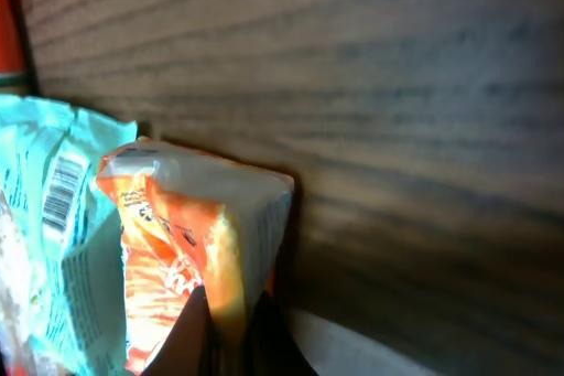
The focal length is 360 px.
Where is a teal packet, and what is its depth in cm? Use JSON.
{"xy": [47, 138], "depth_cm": 12.4}
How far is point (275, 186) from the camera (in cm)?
8.1
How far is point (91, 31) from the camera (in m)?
0.118
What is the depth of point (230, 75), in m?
0.087
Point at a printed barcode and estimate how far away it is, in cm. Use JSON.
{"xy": [67, 176], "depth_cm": 11.7}
